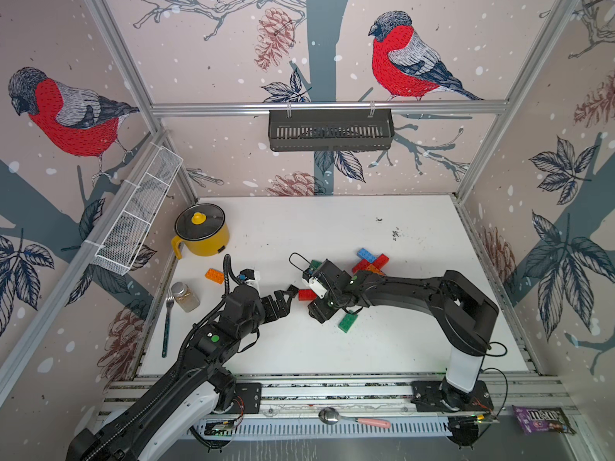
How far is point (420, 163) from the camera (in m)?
1.15
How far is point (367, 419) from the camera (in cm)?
71.4
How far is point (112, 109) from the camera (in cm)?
80.7
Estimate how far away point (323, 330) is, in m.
0.87
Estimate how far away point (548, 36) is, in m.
0.77
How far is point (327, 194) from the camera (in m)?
1.26
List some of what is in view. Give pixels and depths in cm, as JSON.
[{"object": "spoon with pink handle", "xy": [328, 416], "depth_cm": 73.4}, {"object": "fork with green handle", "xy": [170, 301], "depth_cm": 92.1}, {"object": "purple candy packet", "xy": [530, 420], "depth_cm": 69.7}, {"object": "black hanging wire basket", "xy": [311, 129], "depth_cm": 107.8}, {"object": "small glass spice jar", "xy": [182, 293], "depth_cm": 83.7}, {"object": "white wire mesh shelf", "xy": [141, 202], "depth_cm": 90.2}]
